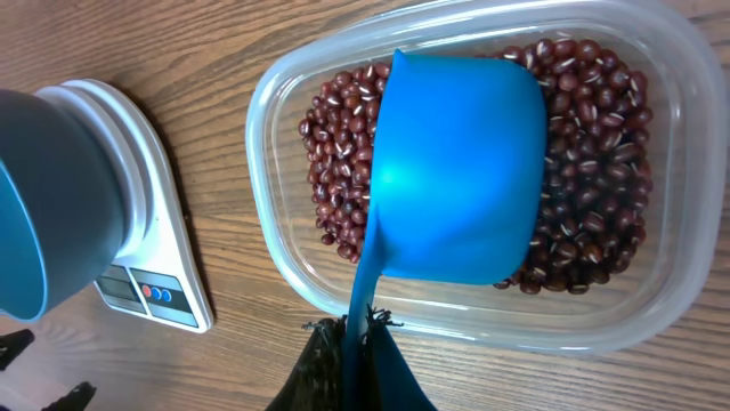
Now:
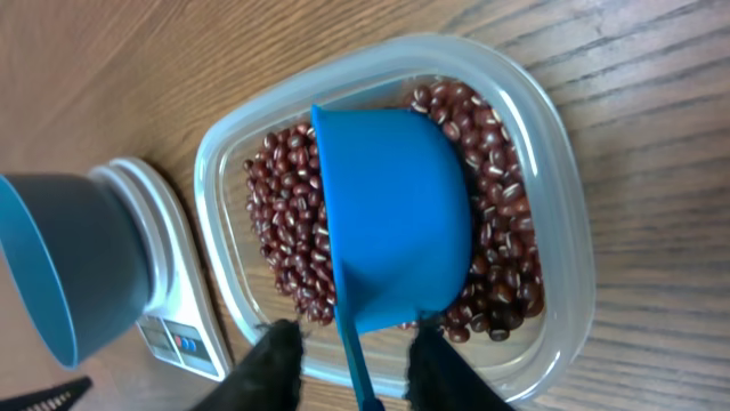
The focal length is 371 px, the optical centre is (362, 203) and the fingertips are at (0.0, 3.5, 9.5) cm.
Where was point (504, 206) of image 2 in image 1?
[615, 169]
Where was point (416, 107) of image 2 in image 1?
[528, 60]
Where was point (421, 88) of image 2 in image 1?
[545, 41]
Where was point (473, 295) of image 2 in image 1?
[551, 256]
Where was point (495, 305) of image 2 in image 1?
[579, 265]
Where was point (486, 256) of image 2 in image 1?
[579, 219]
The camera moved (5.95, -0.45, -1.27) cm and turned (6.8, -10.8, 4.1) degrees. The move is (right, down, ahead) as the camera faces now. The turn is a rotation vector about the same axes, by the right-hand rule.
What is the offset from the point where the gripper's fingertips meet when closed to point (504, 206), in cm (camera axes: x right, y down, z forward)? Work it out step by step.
Match in image 1: (615, 169)
Lens distortion: small
Corrected for the turn = (615, 169) rotated by (-6.8, 10.8, -4.1) degrees = (729, 188)
Disparity in x = 729 - 504 = 225 px
Pixels from centre = 729 - 362 = 367 px
Depth = (focal length * move right - pixels from centre * move ahead) / disparity = (371 * 5.95 - 367 * (-1.27)) / 225 = (2207.45 - (-466.09)) / 225 = 2673.54 / 225 = 11.9 cm
Right of the camera = (x - centre x) * depth / focal length = (504 - 362) * 11.9 / 371 = 4.6 cm
Down from the camera = (y - centre y) * depth / focal length = (206 - 203) * 11.9 / 371 = 0.1 cm
From the fingertips = (right, down, depth) - fingertips = (4.6, 0.1, 11.9) - (0.0, 3.5, 9.5) = (4.6, -3.4, 2.4) cm
Between the fingers? no
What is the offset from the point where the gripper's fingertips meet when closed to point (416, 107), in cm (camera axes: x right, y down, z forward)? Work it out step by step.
Match in image 1: (528, 60)
Lens distortion: small
Corrected for the turn = (528, 60) rotated by (-6.8, 10.8, -4.1) degrees = (601, 82)
Disparity in x = 601 - 416 = 185 px
Pixels from centre = 601 - 362 = 239 px
Depth = (focal length * move right - pixels from centre * move ahead) / disparity = (371 * 5.95 - 239 * (-1.27)) / 185 = (2207.45 - (-303.53)) / 185 = 2510.98 / 185 = 13.6 cm
Right of the camera = (x - centre x) * depth / focal length = (416 - 362) * 13.6 / 371 = 2.0 cm
Down from the camera = (y - centre y) * depth / focal length = (107 - 203) * 13.6 / 371 = -3.5 cm
From the fingertips = (right, down, depth) - fingertips = (2.0, -3.5, 13.6) - (0.0, 3.5, 9.5) = (2.0, -7.0, 4.1) cm
Between the fingers? no
